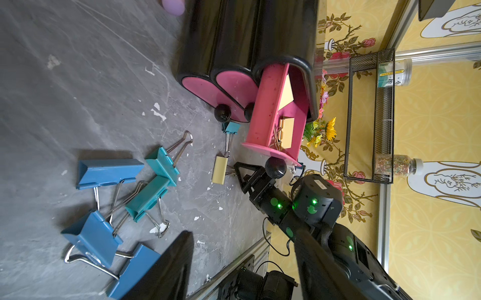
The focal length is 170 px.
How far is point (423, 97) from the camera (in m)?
0.617
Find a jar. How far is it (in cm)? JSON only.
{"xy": [408, 166], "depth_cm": 50.2}
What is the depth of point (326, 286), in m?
0.060
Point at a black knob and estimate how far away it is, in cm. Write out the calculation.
Location: (276, 166)
Edges: (265, 165), (286, 171)
Apparent size = sqrt((286 - 265)**2 + (171 - 165)**2) = 22 px
Physical size ~ 3.1 cm
Depth = focal length * physical size / apparent size = 170 * 3.1 / 22 = 24.0 cm
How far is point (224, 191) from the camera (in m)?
0.385
